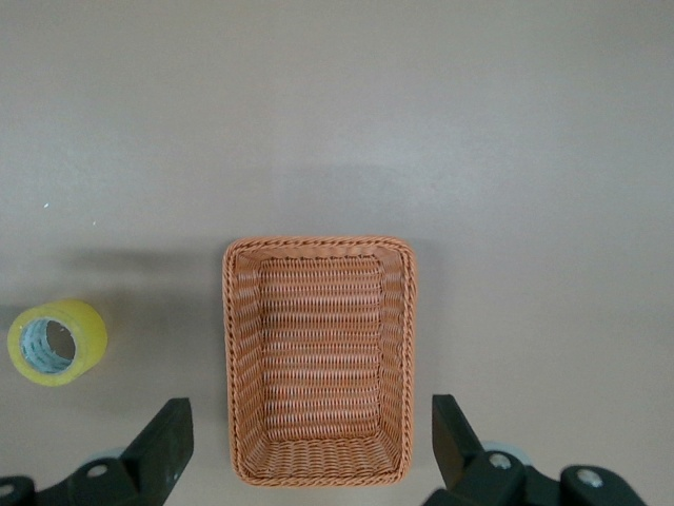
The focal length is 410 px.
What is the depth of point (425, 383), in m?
0.590
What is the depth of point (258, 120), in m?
0.545
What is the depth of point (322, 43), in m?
0.533
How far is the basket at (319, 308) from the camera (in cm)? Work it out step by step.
Physical size ~ 33.1 cm
Edges: (319, 238), (321, 485)
Size in the image = sqrt((321 - 319)**2 + (485 - 238)**2) = 247 px
Depth = focal length * physical size / size in the image = 410 * 33.1 / 247 = 54.9 cm
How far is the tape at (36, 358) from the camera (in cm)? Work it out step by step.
Physical size ~ 10.5 cm
Edges: (45, 304), (70, 380)
Size in the image = sqrt((70 - 45)**2 + (380 - 304)**2) = 80 px
Depth = focal length * physical size / size in the image = 410 * 10.5 / 80 = 53.8 cm
